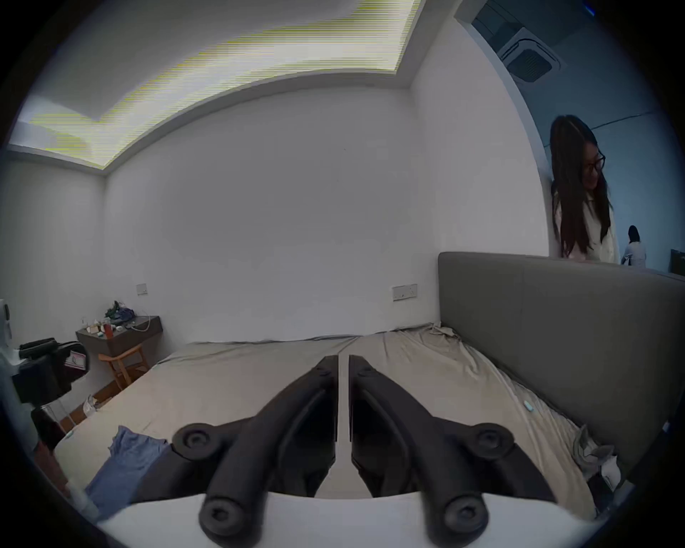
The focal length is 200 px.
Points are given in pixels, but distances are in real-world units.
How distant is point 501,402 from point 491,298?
45.2 centimetres

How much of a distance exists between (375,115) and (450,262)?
3.802ft

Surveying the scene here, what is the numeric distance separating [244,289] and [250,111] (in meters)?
1.343

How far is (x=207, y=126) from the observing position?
3.580 feet

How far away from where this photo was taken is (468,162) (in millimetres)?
824

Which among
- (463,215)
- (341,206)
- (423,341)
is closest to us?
(463,215)

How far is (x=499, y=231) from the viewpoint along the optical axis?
72.2 cm

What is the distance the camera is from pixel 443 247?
4.198 feet

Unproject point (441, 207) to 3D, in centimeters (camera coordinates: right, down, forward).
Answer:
(66.4, -45.3, 121.6)

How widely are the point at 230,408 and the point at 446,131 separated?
5.926ft

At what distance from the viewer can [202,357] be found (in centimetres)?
107.4

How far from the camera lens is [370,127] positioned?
117.5cm

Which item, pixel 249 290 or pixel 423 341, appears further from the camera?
pixel 249 290

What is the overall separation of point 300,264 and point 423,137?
127.6 centimetres

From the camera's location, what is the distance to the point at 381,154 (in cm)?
120.4

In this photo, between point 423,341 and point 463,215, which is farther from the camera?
point 423,341

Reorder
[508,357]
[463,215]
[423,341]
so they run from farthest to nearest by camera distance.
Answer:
1. [423,341]
2. [463,215]
3. [508,357]

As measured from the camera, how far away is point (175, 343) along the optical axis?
4.261 feet

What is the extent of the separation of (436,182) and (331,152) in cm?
73.4

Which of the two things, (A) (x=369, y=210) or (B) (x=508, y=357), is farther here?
(A) (x=369, y=210)

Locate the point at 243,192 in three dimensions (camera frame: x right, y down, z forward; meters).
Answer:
(-0.664, -0.554, 1.192)

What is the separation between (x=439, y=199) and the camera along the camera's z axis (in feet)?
4.011

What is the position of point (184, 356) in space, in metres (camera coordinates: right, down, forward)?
(-1.100, 0.571, 1.066)
